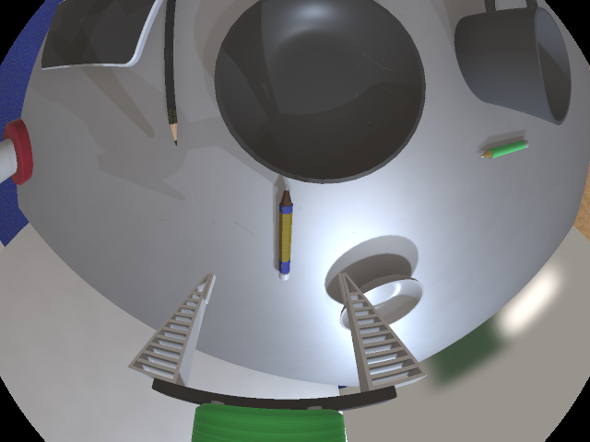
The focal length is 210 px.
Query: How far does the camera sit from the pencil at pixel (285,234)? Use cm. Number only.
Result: 16.3
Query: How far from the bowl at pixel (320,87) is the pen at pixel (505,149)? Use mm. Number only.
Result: 203
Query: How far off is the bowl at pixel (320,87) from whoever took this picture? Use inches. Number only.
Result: 4.4
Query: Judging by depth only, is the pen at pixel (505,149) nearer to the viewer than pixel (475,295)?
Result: Yes
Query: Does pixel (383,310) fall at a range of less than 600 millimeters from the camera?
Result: Yes
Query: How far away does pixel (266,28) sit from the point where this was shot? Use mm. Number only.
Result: 80
